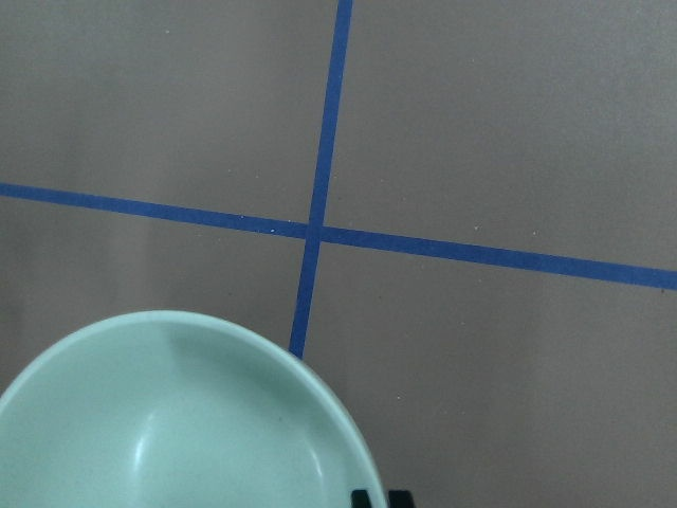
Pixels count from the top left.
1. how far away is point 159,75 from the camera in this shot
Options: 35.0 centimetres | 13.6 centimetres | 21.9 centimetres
35.0 centimetres
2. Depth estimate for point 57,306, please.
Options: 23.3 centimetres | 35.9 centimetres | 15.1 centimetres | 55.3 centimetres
35.9 centimetres
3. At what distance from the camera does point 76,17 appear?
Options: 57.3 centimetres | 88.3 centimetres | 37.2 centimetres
37.2 centimetres
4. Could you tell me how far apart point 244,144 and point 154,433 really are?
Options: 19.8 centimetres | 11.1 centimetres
19.8 centimetres
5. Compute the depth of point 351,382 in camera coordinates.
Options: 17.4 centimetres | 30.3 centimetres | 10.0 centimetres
30.3 centimetres
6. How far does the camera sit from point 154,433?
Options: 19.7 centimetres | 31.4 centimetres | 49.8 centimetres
19.7 centimetres
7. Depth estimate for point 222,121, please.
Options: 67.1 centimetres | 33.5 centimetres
33.5 centimetres
